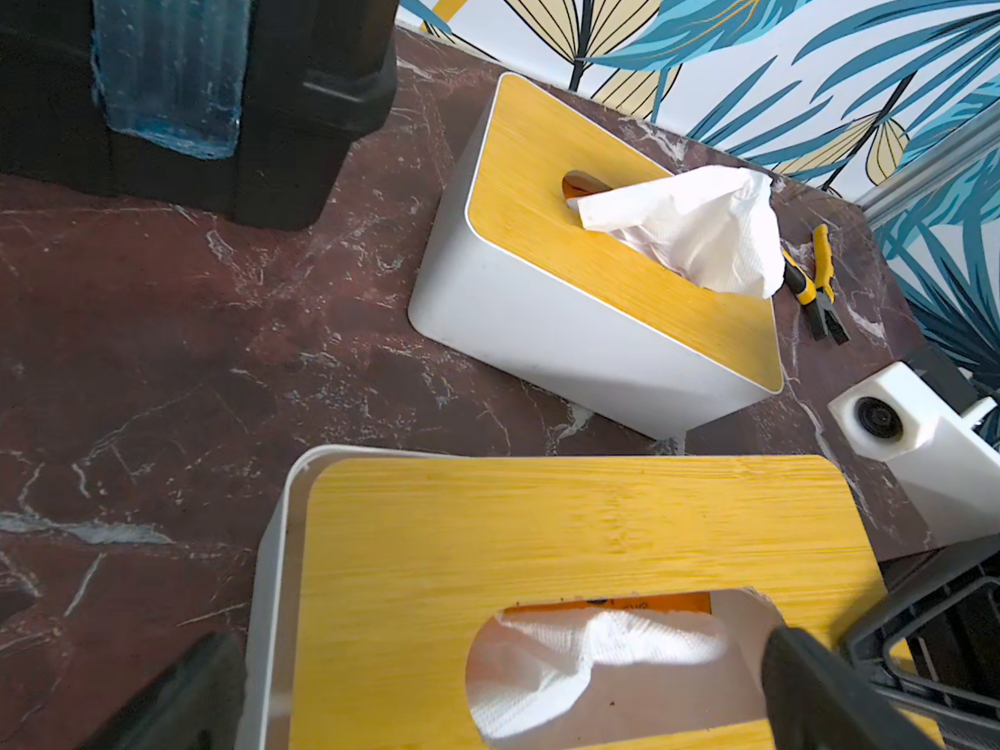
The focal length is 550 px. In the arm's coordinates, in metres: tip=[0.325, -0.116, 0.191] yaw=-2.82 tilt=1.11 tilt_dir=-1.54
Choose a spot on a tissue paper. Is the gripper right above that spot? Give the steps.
Tissue paper: pixel (566, 660)
Spot straight below the gripper: (368, 672)
Error right in the picture ≈ 0.063 m
Error up in the picture ≈ 0.004 m
Picture right, in the arm's axes = (cos(yaw), sin(yaw)) = (cos(-2.82), sin(-2.82)) = (-0.949, -0.316)
Picture up, in the arm's axes = (-sin(yaw), cos(yaw)) = (0.316, -0.949)
Move = error right × picture right + error up × picture up = 0.063 × (-0.949, -0.316) + 0.004 × (0.316, -0.949) = (-0.059, -0.024) m
Target = tip + move = (0.325, -0.116) + (-0.059, -0.024) = (0.266, -0.140) m
Distance to move = √((-0.059)² + (-0.024)²) = 0.064 m
Lined up (within 0.02 m)? 0.064 ≥ 0.02, so no
